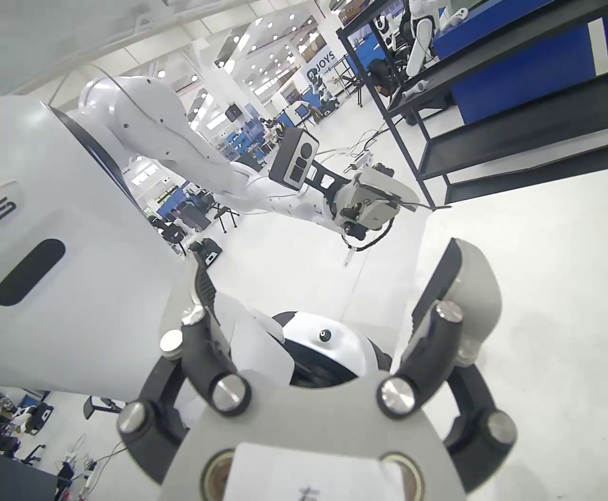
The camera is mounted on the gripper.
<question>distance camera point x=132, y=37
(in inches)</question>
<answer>130 in</answer>
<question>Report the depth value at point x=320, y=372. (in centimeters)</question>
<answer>84 cm</answer>
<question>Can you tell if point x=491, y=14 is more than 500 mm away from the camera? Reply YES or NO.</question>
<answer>YES</answer>
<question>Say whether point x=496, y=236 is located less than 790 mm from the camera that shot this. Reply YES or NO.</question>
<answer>YES</answer>
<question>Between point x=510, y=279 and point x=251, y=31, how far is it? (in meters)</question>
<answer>6.68 m</answer>
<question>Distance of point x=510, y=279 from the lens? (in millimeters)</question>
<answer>308 mm</answer>
